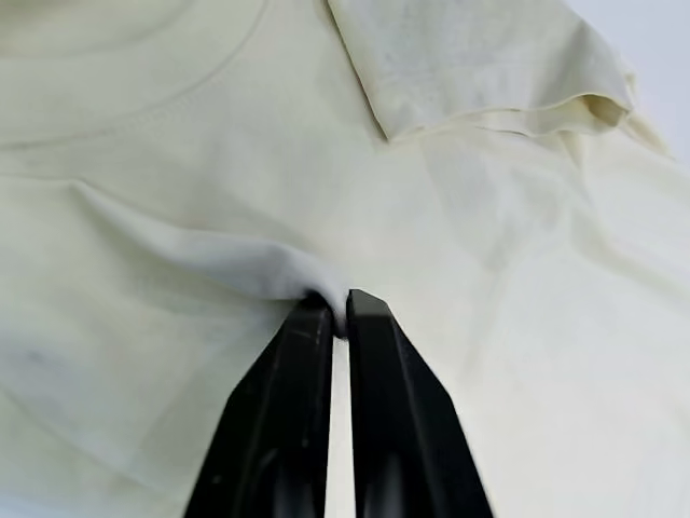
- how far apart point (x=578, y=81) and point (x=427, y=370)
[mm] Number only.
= 148
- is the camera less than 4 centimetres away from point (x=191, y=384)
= No.
